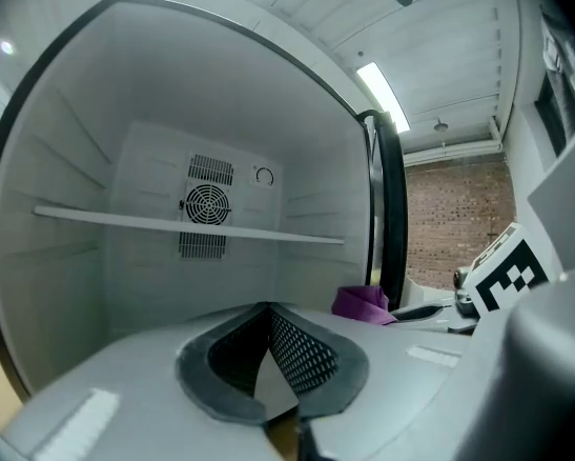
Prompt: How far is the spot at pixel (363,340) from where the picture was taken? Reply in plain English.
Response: About 2.3 inches.

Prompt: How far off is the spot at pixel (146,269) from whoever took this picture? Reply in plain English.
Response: Maybe 7.9 inches.

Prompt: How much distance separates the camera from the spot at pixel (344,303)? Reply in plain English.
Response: The camera is 7.7 inches from the spot at pixel (344,303).

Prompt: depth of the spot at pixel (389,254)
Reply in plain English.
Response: The camera is 8.3 inches from the spot at pixel (389,254).

